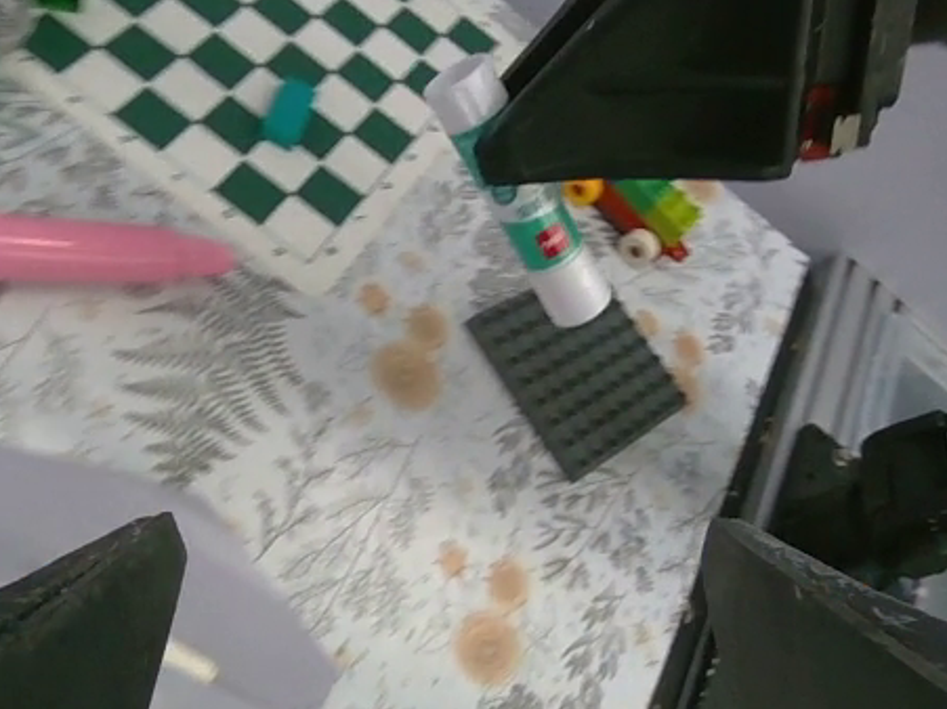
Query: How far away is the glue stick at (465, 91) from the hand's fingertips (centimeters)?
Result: 13.9
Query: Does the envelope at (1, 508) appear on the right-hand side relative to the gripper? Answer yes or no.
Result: no
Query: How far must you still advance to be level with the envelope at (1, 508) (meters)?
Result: 0.165
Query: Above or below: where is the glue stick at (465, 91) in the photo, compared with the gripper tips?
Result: above
